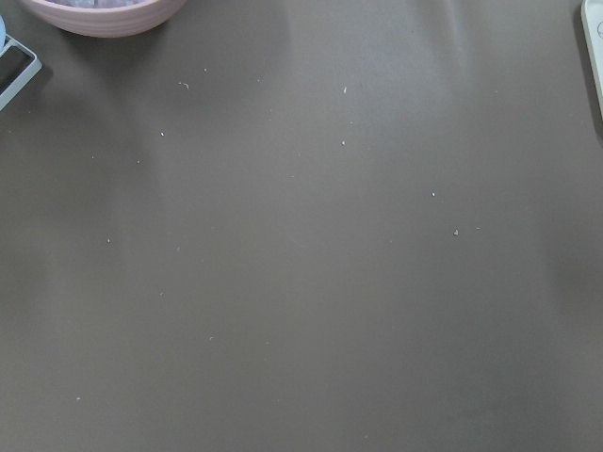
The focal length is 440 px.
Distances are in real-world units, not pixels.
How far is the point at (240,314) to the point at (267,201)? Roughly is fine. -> It's about 4 inches.
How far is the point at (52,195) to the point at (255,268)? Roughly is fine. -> It's about 7 inches.
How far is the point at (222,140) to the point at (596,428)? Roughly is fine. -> It's about 20 inches.
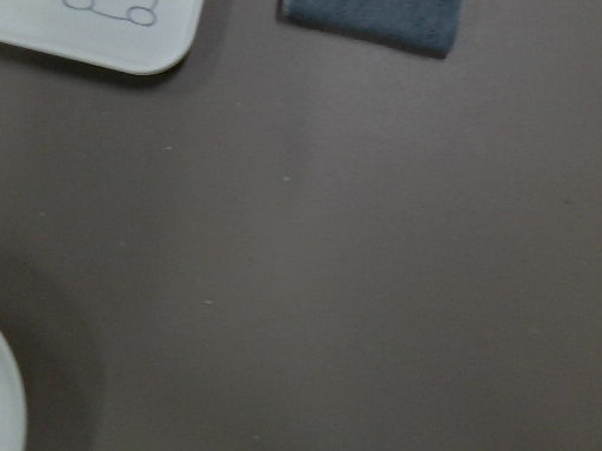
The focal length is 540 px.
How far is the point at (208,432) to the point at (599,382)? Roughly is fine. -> It's about 11 inches.
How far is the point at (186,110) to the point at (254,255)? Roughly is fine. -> It's about 4 inches.
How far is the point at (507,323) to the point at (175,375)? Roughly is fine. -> It's about 9 inches.
